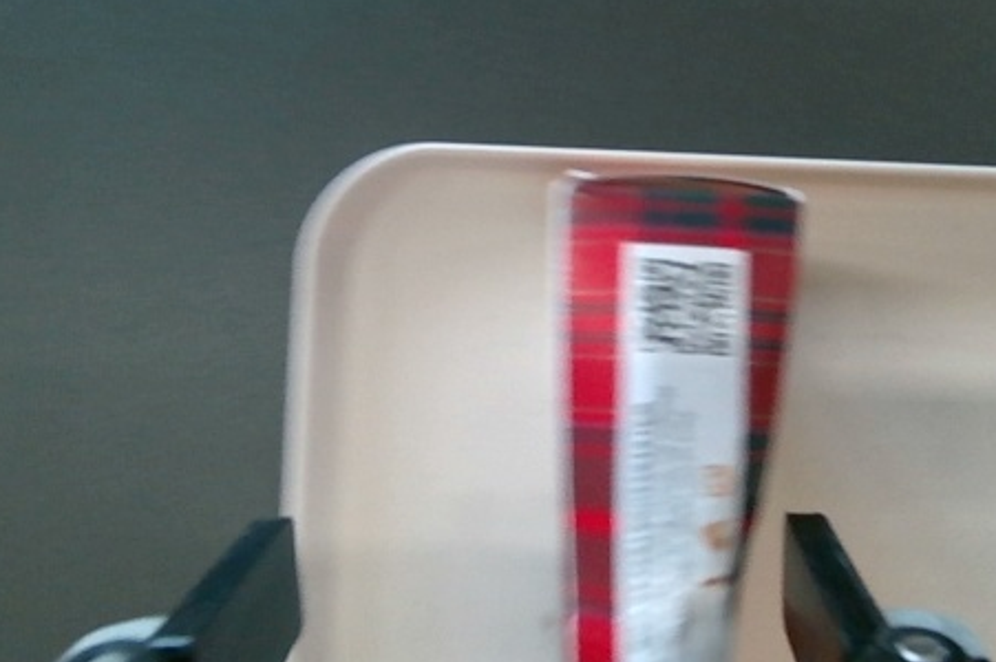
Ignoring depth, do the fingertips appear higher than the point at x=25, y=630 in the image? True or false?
True.
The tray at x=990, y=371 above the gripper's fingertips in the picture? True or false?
True.
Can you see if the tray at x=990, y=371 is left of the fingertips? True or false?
False.
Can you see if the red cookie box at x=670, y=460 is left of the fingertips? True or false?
False.
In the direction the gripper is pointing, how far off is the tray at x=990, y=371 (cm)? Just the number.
7.8
